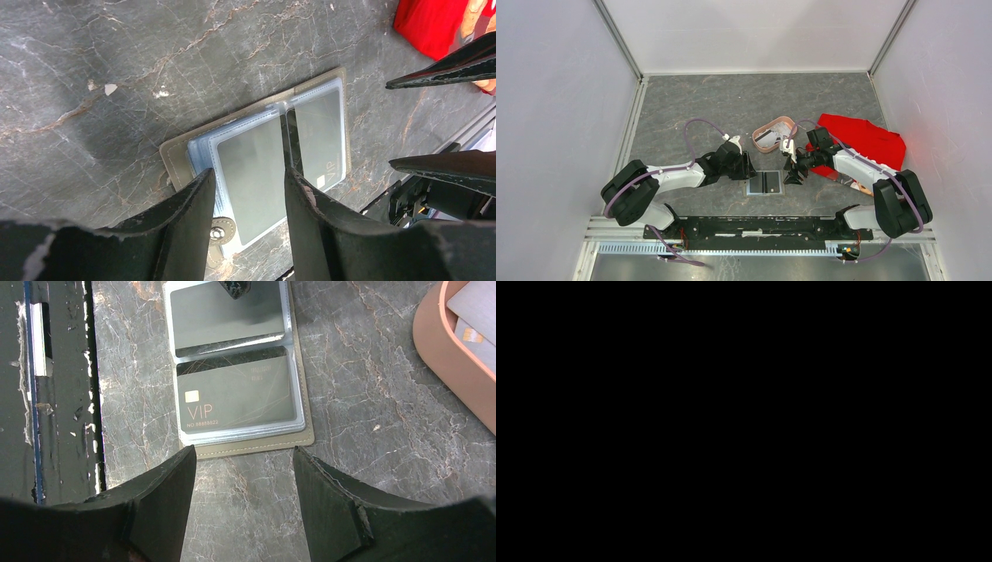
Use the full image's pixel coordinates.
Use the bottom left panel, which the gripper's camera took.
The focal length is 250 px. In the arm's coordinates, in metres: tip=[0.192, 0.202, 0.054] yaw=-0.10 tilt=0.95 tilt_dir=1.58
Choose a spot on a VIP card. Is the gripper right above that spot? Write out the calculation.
VIP card: at (237, 395)
Going straight down, the gripper lands at: (253, 447)
Error right in the image ≈ -0.011 m
Error up in the image ≈ 0.039 m
Image right, in the arm's axes = (cos(yaw), sin(yaw)) = (cos(-0.10), sin(-0.10)) = (0.995, -0.100)
Image up, in the arm's axes = (-sin(yaw), cos(yaw)) = (0.100, 0.995)
Move = error right · image right + error up · image up = -0.011 · (0.995, -0.100) + 0.039 · (0.100, 0.995) = (-0.007, 0.040) m
Goal = tip + move = (0.192, 0.202) + (-0.007, 0.040) = (0.185, 0.242) m
Length of the move = √((-0.007)² + 0.040²) = 0.041 m
Lined up (within 0.02 m)? 0.041 ≥ 0.02, so no
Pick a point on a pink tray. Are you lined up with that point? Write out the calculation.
Pink tray: at (436, 351)
Going straight down, the gripper lands at: (253, 447)
Error right in the image ≈ 0.117 m
Error up in the image ≈ 0.060 m
Image right, in the arm's axes = (cos(yaw), sin(yaw)) = (cos(-0.10), sin(-0.10)) = (0.995, -0.100)
Image up, in the arm's axes = (-sin(yaw), cos(yaw)) = (0.100, 0.995)
Move = error right · image right + error up · image up = 0.117 · (0.995, -0.100) + 0.060 · (0.100, 0.995) = (0.122, 0.048) m
Goal = tip + move = (0.192, 0.202) + (0.122, 0.048) = (0.314, 0.250) m
Length of the move = √(0.122² + 0.048²) = 0.131 m
Lined up (within 0.02 m)? 0.131 ≥ 0.02, so no
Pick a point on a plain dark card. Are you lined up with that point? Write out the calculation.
Plain dark card: at (222, 316)
Going straight down, the gripper lands at: (253, 447)
Error right in the image ≈ -0.022 m
Error up in the image ≈ 0.100 m
Image right, in the arm's axes = (cos(yaw), sin(yaw)) = (cos(-0.10), sin(-0.10)) = (0.995, -0.100)
Image up, in the arm's axes = (-sin(yaw), cos(yaw)) = (0.100, 0.995)
Move = error right · image right + error up · image up = -0.022 · (0.995, -0.100) + 0.100 · (0.100, 0.995) = (-0.012, 0.102) m
Goal = tip + move = (0.192, 0.202) + (-0.012, 0.102) = (0.180, 0.304) m
Length of the move = √((-0.012)² + 0.102²) = 0.103 m
Lined up (within 0.02 m)? 0.103 ≥ 0.02, so no
